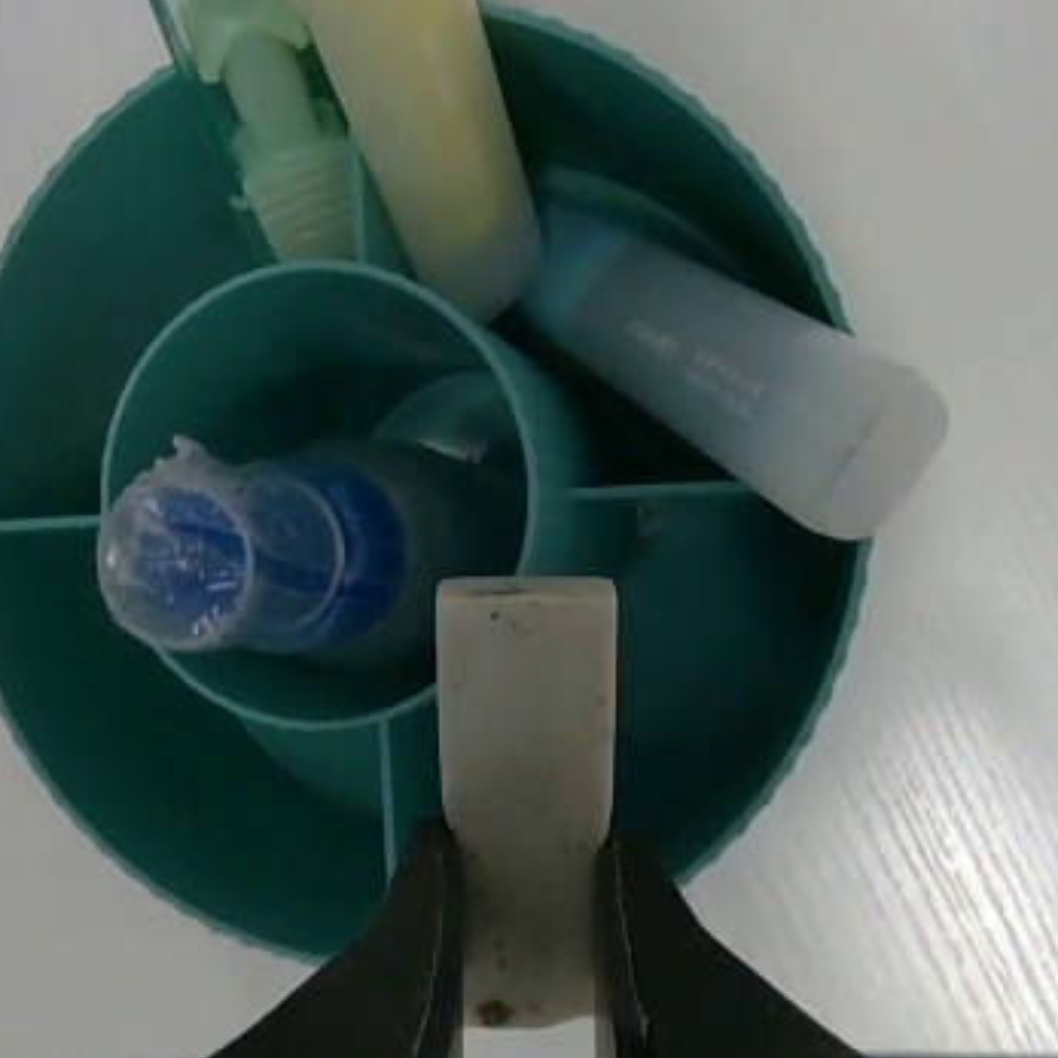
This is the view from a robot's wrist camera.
- Confirm or deny: the light-blue stick located at 739,370 is wider than 1 cm. Write 1 for yes and 0 for no.
- 1
- How far into the scene is the mint-green stick located at 242,53, counting from the camera? Answer in centimetres.
- 16.7 cm
- Find which of the grey-white block located at 532,721 and the yellow stick located at 422,111 lies farther from the camera.
- the yellow stick
